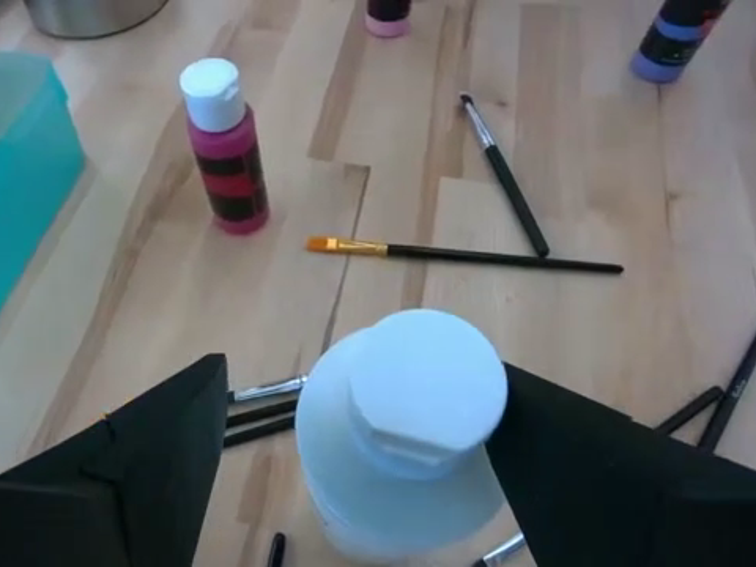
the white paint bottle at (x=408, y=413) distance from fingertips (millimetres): 23
